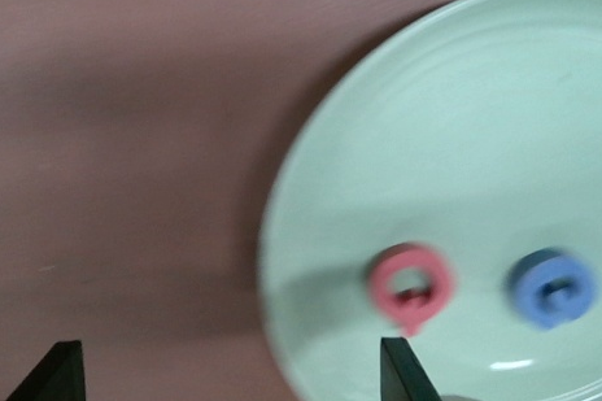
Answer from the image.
If the picture were reflected across its vertical centre line, is the blue letter seen at (x=553, y=287) then to the right or left of the pink letter seen at (x=411, y=286)? Answer in JSON. Answer: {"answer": "left"}
Seen from the reverse side of a transparent slide of this photo, which side of the blue letter seen at (x=553, y=287) is the pink letter seen at (x=411, y=286) on: right or left? Answer in JSON. Answer: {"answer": "right"}
